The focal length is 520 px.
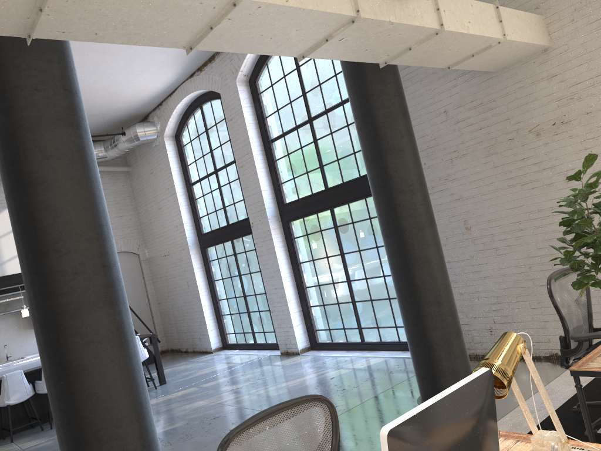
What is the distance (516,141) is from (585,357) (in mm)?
2975

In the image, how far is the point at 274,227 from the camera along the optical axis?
8.80 metres

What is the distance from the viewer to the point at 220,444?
192cm

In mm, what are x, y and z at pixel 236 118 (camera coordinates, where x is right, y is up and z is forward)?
(-1099, 1978, 8985)

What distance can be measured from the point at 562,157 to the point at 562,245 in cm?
86

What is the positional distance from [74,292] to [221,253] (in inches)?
311

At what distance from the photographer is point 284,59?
8.28m

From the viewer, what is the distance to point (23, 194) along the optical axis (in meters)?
2.85

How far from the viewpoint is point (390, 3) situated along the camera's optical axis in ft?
11.3

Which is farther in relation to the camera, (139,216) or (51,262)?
(139,216)

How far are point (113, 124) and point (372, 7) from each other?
9658 mm

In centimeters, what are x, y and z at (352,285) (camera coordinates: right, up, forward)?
(79, -79, 791)

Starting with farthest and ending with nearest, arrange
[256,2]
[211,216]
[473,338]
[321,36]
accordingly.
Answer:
[211,216] > [473,338] > [321,36] > [256,2]

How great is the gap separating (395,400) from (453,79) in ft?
11.4

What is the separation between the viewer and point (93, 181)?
3.05 m

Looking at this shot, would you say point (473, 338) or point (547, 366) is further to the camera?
point (473, 338)

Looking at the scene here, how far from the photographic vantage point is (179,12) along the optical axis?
266cm

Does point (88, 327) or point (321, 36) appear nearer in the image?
point (88, 327)

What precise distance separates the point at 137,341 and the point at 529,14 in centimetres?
717

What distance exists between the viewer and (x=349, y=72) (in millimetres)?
4951

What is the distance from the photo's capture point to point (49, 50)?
9.77 feet

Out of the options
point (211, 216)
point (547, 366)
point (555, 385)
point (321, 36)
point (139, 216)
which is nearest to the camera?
point (321, 36)

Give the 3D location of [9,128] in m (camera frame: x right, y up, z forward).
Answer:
(-1.60, 0.58, 2.87)
